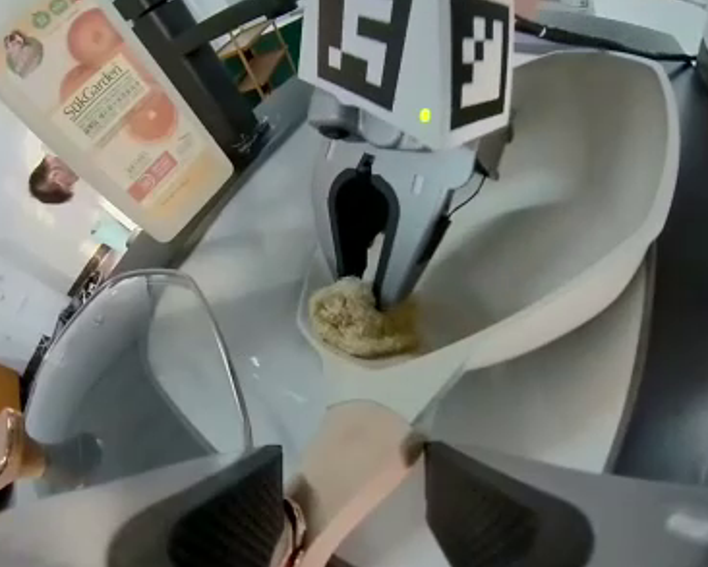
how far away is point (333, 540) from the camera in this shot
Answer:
7.7 centimeters.
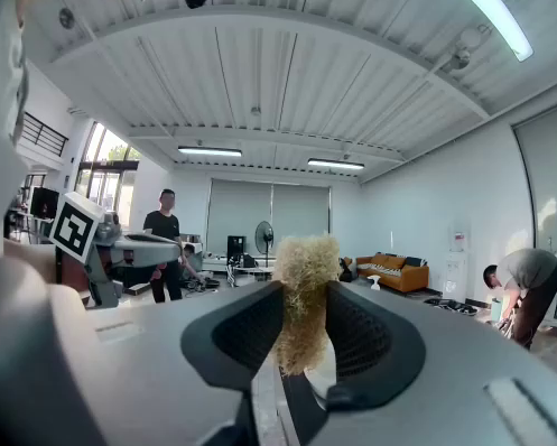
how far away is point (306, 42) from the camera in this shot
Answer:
97.4 centimeters.
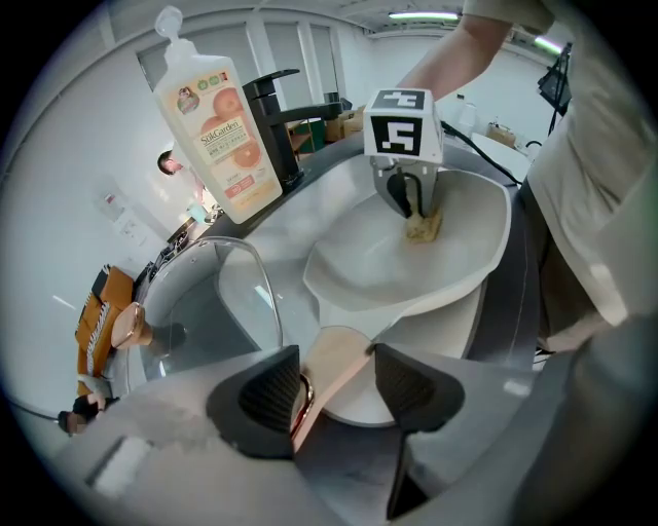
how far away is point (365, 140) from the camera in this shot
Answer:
14.9 centimeters.
